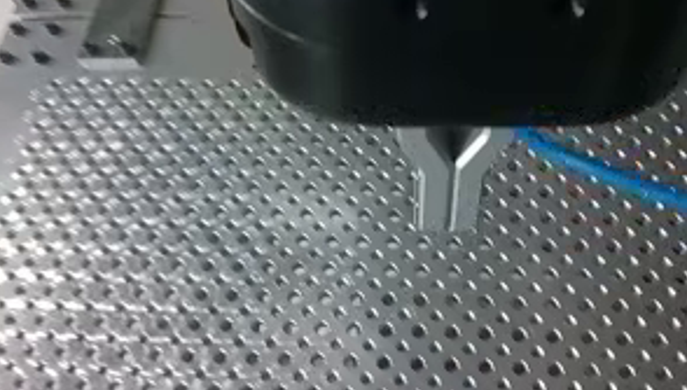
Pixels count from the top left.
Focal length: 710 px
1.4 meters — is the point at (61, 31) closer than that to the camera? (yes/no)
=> yes
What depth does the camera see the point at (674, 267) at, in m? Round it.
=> 0.43 meters
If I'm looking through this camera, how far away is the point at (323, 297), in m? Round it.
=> 0.45 meters
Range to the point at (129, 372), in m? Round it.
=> 0.44 meters
